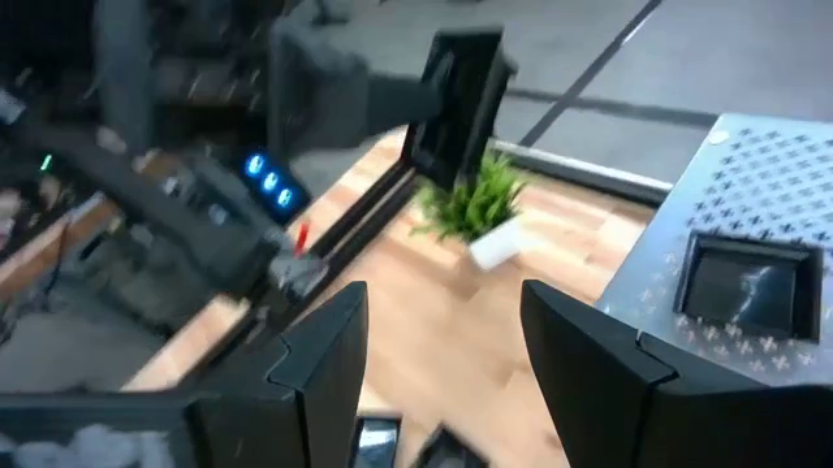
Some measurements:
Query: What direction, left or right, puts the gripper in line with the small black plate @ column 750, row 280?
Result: Easy: right.
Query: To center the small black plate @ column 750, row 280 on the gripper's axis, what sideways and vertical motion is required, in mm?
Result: Move the gripper 182 millimetres right and 56 millimetres down.
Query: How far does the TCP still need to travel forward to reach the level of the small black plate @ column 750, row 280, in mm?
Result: Around 121 millimetres to go.
